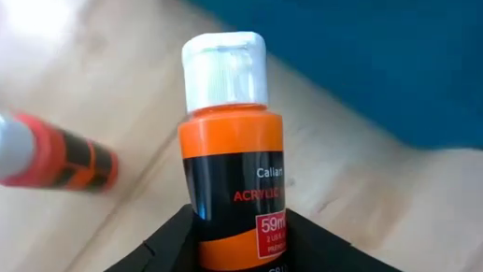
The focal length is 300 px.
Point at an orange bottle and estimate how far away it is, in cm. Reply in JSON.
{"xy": [231, 132], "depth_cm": 8.1}
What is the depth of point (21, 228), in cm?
21.0
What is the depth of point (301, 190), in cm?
18.9
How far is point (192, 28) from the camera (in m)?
0.213
